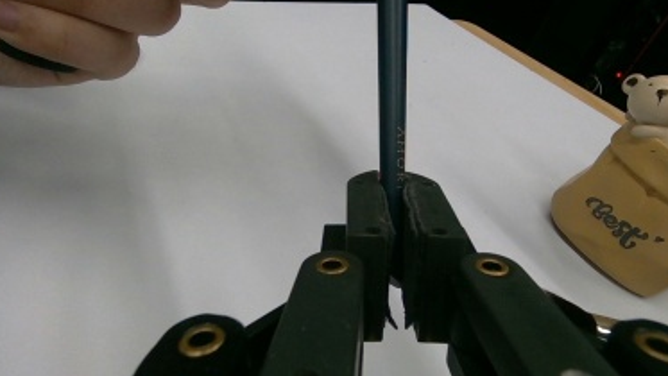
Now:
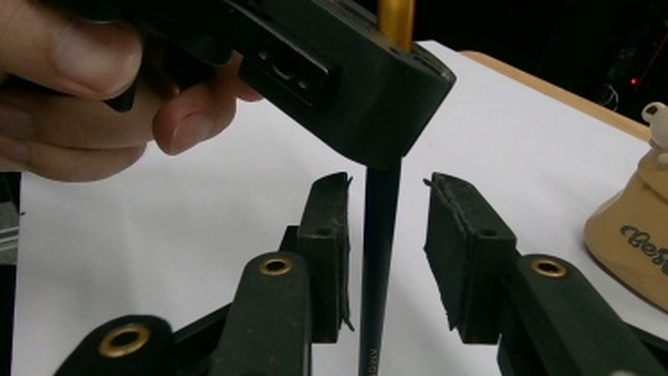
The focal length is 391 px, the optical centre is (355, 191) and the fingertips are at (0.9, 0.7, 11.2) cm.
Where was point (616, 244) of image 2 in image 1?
[580, 215]
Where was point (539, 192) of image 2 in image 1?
[513, 161]
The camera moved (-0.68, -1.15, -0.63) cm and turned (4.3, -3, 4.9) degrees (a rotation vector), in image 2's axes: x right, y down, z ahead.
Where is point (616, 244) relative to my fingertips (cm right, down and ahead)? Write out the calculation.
Match in image 1: (580, 215)
Lens distortion: small
Corrected for the turn = (580, 215) rotated by (-4.3, 3, -4.9) degrees = (612, 225)
Disparity in y = 225 − 244 = -19 px
Pixels from centre = 225 − 191 = 34 px
Depth = (focal length × move down − pixels from centre × move ahead) / disparity = (391 × (-1.15) − 34 × (-0.63)) / (-19) = (-449.65 − (-21.42)) / (-19) = -428.23 / (-19) = 22.5 cm
Right of the camera ≈ 15.2 cm
Down from the camera ≈ 3.1 cm
From the fingertips = (right, down, depth) − fingertips = (15.2, 3.1, 22.5) − (0.9, 0.7, 11.2) = (14.3, 2.4, 11.3) cm
If I closed now, would that point be between the fingertips? no
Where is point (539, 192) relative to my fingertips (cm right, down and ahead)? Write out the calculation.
Match in image 1: (513, 161)
Lens distortion: small
Corrected for the turn = (513, 161) rotated by (-4.3, 3, -4.9) degrees = (535, 176)
Disparity in y = 176 − 192 = -16 px
Pixels from centre = 176 − 191 = -15 px
Depth = (focal length × move down − pixels from centre × move ahead) / disparity = (391 × (-1.15) − (-15) × (-0.63)) / (-16) = (-449.65 − 9.45) / (-16) = -459.1 / (-16) = 28.7 cm
Right of the camera = (x − centre x) × depth / focal length = (539 − 355) × 28.7 / 391 = 13.5 cm
Down from the camera = (y − centre y) × depth / focal length = (192 − 191) × 28.7 / 391 = 0.1 cm
From the fingertips = (right, down, depth) − fingertips = (13.5, 0.1, 28.7) − (0.9, 0.7, 11.2) = (12.6, -0.6, 17.5) cm
If I closed now, would that point be between the fingertips? no
